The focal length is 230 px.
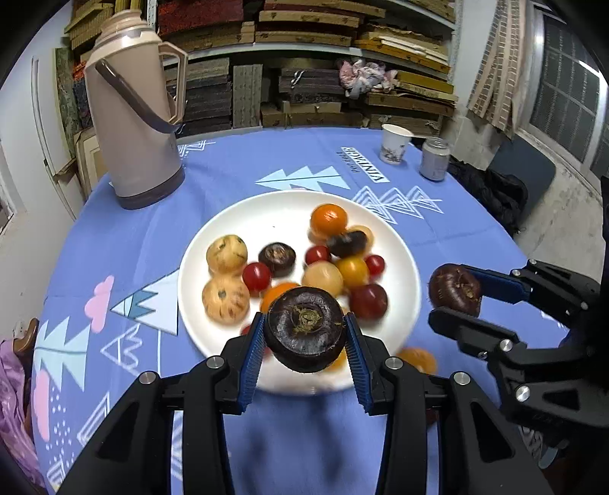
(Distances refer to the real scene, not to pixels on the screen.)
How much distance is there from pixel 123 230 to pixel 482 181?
1.446m

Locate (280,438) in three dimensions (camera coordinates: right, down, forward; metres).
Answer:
(-0.022, 0.153, 0.157)

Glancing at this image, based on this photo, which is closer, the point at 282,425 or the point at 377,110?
the point at 282,425

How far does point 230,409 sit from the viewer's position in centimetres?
6.5

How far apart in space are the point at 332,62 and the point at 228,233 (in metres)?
1.405

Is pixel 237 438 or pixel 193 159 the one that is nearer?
pixel 237 438

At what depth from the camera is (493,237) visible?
0.347m

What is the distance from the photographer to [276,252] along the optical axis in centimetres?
25.2

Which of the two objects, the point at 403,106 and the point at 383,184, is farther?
the point at 403,106

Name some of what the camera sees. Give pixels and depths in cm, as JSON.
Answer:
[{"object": "blue patterned cloth", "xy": [125, 236], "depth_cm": 30.2}, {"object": "paper cup", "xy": [394, 144], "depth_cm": 45.3}, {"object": "white plate", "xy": [274, 213], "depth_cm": 31.7}, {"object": "tall beige thermos", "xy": [133, 110], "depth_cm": 23.0}, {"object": "can", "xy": [434, 158], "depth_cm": 41.9}, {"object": "dark brown round fruit", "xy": [304, 329], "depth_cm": 10.4}]

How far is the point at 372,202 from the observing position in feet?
1.245

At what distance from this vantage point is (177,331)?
21.5 centimetres

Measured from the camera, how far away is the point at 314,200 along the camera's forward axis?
0.322 metres

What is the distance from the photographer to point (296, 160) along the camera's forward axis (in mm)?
465

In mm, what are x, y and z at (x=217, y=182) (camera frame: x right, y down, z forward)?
(-165, -144, 399)

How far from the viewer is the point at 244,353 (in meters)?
0.086

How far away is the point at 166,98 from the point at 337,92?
1.163 m

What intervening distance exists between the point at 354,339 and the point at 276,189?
1.113 ft
